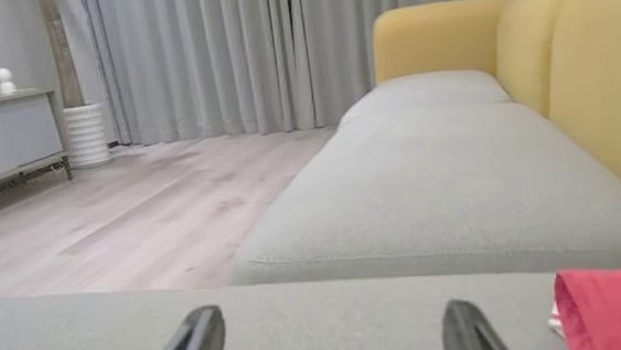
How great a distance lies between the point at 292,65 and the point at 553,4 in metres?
2.405

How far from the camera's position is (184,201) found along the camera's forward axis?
7.738 feet

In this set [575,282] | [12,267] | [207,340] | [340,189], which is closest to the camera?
[207,340]

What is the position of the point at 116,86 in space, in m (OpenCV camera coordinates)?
(-1.388, -0.613, 4.105)

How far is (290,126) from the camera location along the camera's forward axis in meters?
3.938

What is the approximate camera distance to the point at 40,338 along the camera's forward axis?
41.9cm

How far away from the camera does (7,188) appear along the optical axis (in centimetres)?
313.9

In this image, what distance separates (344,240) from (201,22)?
3491 mm

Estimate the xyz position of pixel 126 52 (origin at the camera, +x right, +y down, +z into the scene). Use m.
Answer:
(-1.282, -0.832, 4.035)

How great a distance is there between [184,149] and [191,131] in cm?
45.1

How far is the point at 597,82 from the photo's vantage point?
106.4 centimetres

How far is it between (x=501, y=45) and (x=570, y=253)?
2.109m

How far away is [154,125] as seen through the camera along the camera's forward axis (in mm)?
4133

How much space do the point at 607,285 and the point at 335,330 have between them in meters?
0.174

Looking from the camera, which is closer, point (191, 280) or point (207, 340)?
point (207, 340)

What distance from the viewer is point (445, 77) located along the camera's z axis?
2.327 metres

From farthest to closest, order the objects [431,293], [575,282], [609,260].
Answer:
1. [609,260]
2. [431,293]
3. [575,282]

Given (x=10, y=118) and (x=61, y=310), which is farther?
(x=10, y=118)

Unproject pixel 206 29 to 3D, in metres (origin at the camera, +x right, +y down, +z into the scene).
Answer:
(-0.691, -0.952, 3.893)

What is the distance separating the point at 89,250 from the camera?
1.873 metres

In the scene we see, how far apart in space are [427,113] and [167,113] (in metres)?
3.001

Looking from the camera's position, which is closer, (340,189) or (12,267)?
(340,189)

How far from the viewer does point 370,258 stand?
624mm
